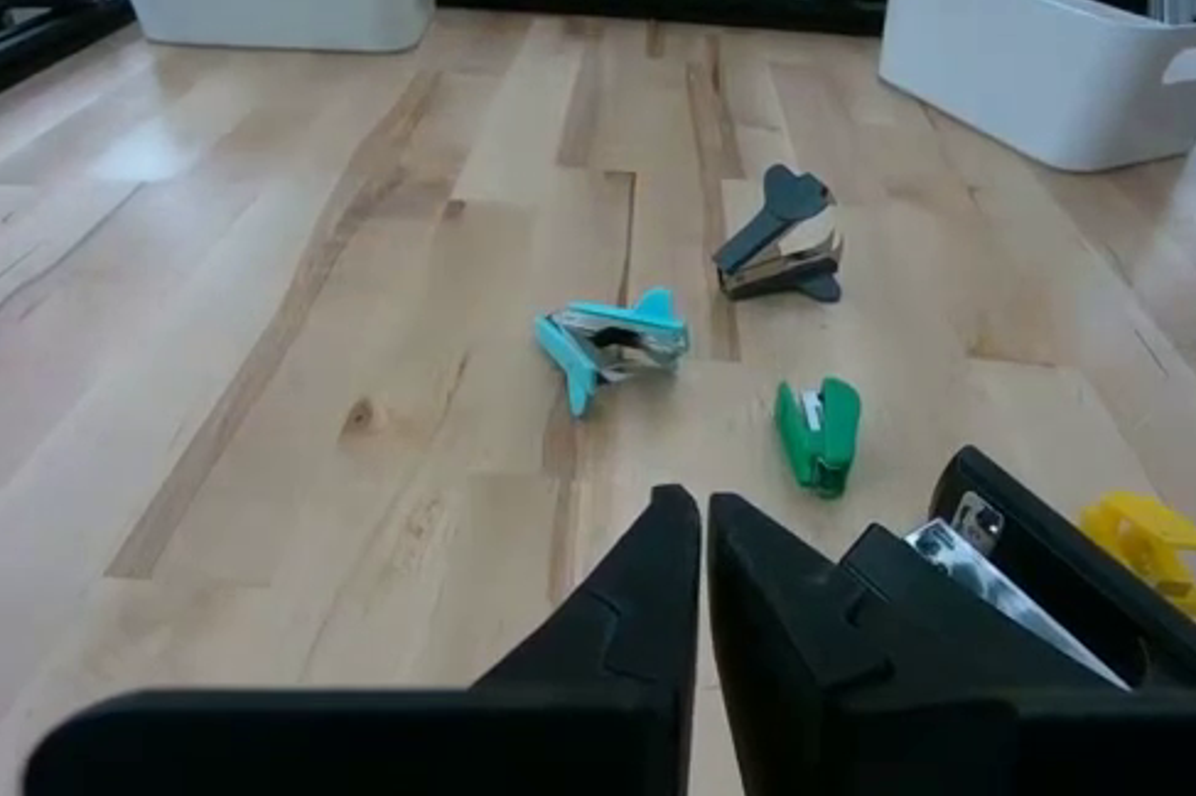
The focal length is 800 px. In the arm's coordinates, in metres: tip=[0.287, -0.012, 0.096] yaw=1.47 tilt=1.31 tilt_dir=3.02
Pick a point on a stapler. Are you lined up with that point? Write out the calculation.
Stapler: pixel (610, 342)
Spot straight below the gripper: (658, 788)
Gap right in the image: about -0.013 m
Gap up in the image: about 0.134 m
Image right, in the arm's axes = (cos(yaw), sin(yaw)) = (cos(1.47), sin(1.47)) = (0.101, 0.995)
Image up, in the arm's axes = (-sin(yaw), cos(yaw)) = (-0.995, 0.101)
Move = gap right * image right + gap up * image up = -0.013 * (0.101, 0.995) + 0.134 * (-0.995, 0.101) = (-0.135, 0.001) m
Goal = tip + move = (0.287, -0.012) + (-0.135, 0.001) = (0.152, -0.011) m
Distance to move = sqrt((-0.135)^2 + 0.001^2) = 0.135 m
Lined up (within 0.02 m)? 0.135 >= 0.02, so no
